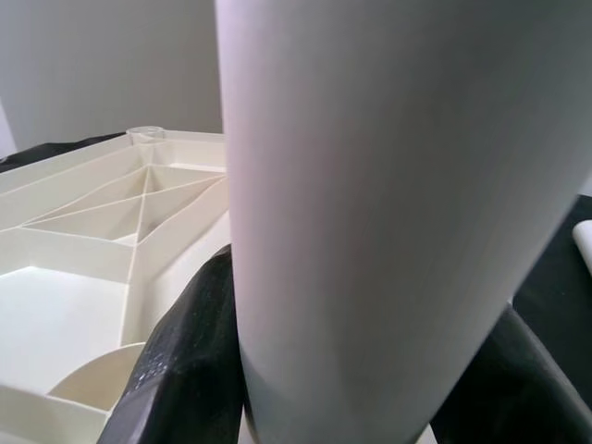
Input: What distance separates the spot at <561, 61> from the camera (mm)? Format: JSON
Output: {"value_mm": 40}
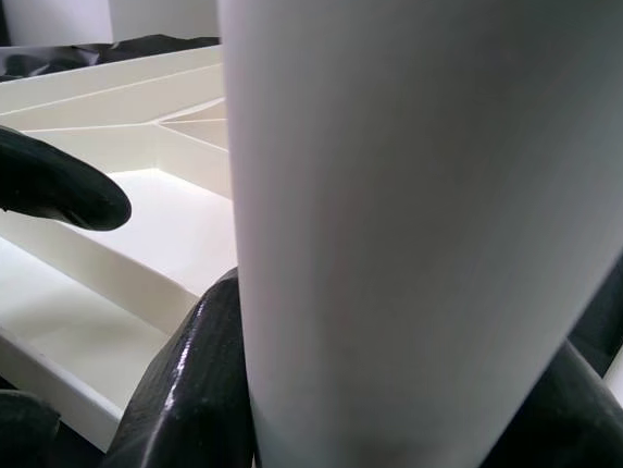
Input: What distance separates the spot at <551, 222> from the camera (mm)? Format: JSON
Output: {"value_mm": 50}
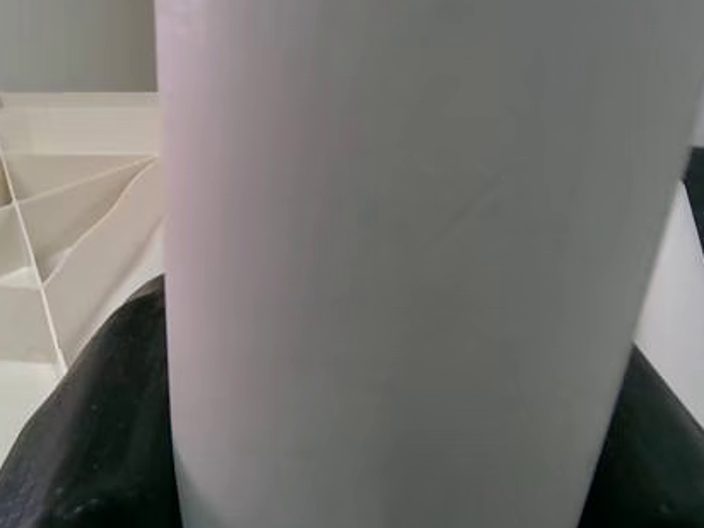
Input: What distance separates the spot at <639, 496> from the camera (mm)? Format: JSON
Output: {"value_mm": 59}
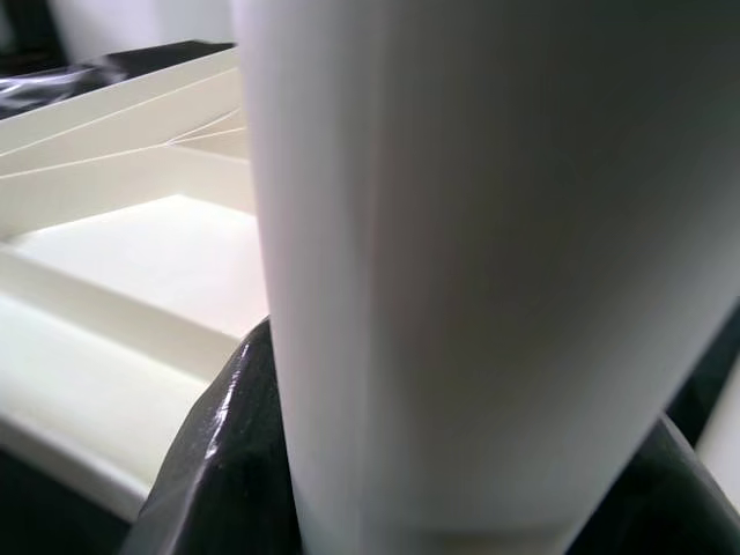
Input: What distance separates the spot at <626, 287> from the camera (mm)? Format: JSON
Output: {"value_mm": 51}
